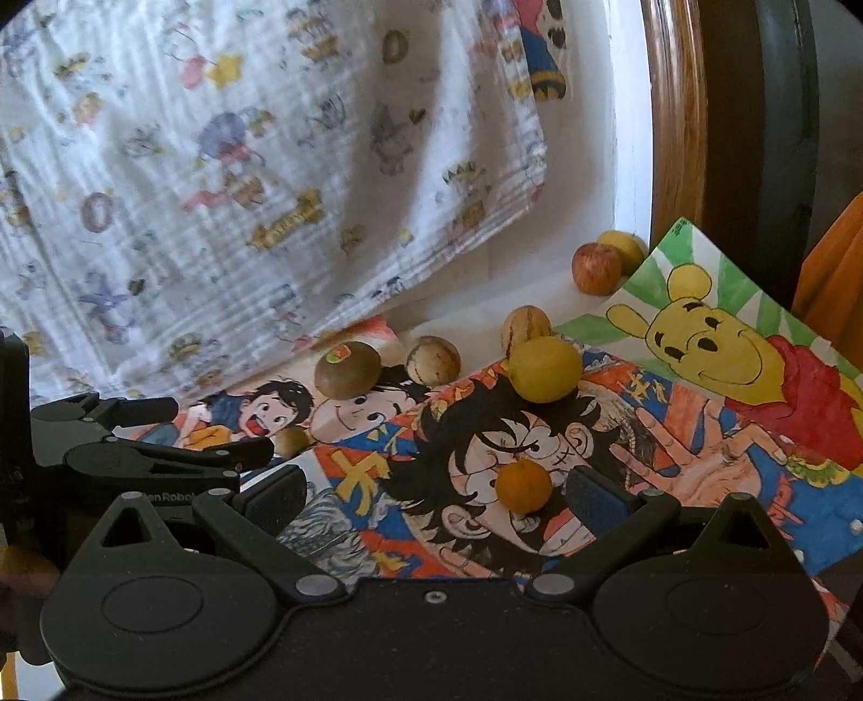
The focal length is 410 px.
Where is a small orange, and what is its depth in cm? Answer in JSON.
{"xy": [524, 486], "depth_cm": 24.7}
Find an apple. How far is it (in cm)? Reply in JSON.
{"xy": [596, 268], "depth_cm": 43.5}
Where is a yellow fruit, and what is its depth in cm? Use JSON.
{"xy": [626, 243], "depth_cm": 46.7}
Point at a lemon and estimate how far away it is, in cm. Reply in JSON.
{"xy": [545, 370], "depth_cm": 31.3}
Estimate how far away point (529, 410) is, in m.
0.333
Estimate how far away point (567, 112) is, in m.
0.400
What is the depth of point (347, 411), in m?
0.363
